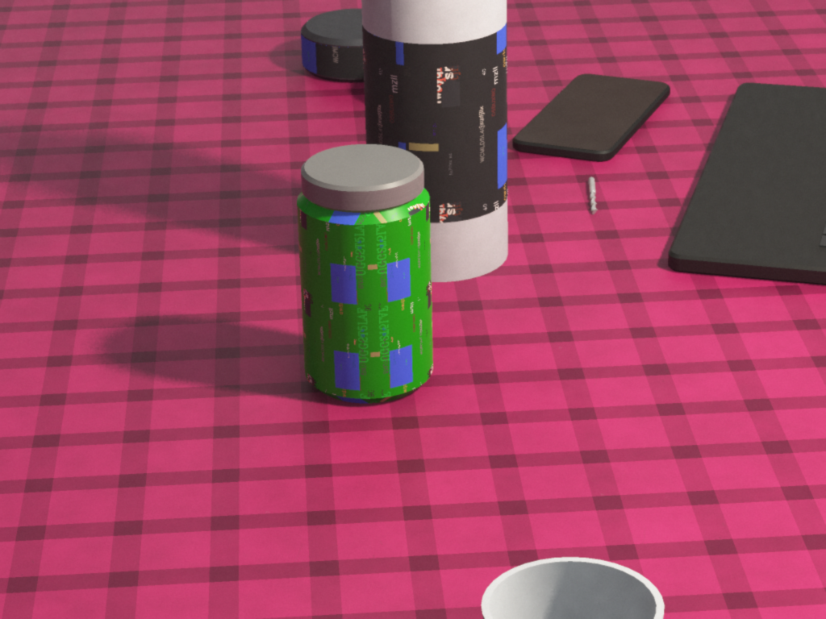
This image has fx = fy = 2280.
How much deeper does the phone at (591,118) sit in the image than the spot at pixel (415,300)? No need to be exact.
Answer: approximately 0.4 m
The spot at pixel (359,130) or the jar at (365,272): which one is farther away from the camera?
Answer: the spot at pixel (359,130)
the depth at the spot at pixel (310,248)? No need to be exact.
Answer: approximately 1.2 m
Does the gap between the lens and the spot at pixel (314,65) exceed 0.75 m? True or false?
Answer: true
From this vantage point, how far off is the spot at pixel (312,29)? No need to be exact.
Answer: approximately 1.8 m
